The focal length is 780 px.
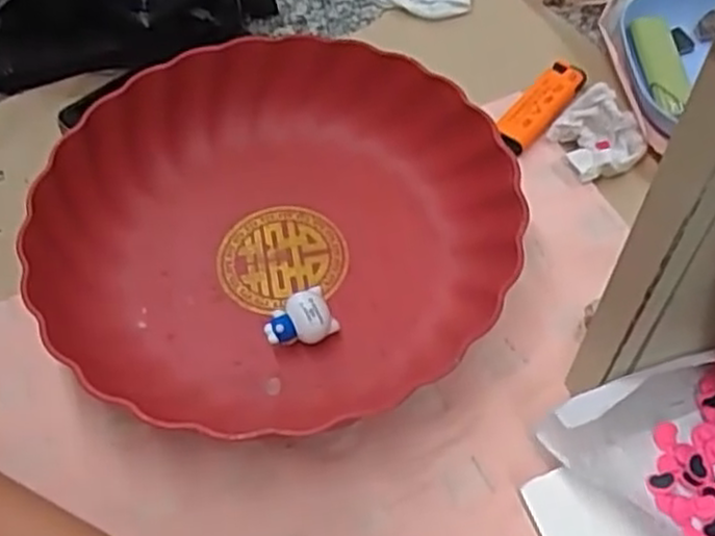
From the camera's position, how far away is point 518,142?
46.6 cm

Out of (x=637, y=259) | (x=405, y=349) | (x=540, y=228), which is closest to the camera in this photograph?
(x=637, y=259)

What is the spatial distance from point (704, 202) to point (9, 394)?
1.093ft

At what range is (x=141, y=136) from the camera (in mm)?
455

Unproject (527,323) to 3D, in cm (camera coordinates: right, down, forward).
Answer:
(8.9, 2.9, 41.0)

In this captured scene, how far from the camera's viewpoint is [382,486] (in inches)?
14.10

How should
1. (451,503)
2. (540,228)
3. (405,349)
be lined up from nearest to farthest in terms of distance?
(451,503) → (405,349) → (540,228)

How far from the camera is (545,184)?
1.500 ft

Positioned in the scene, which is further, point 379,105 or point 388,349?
point 379,105

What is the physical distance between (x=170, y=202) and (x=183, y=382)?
0.390 feet

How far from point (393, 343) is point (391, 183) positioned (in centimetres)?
11.1

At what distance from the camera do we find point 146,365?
15.58 inches

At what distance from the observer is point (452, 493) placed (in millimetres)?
355

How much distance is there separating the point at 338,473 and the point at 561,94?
0.900ft

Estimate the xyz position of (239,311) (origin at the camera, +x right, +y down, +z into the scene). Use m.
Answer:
(-0.062, 0.023, 0.415)

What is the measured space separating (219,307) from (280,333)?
4.8cm

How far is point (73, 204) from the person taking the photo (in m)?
0.42

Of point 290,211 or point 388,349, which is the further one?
point 290,211

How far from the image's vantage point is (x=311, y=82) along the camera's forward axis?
479 mm

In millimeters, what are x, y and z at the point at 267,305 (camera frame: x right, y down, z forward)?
(-48, 20, 419)

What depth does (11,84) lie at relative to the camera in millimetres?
525

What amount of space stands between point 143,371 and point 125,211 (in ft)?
0.33
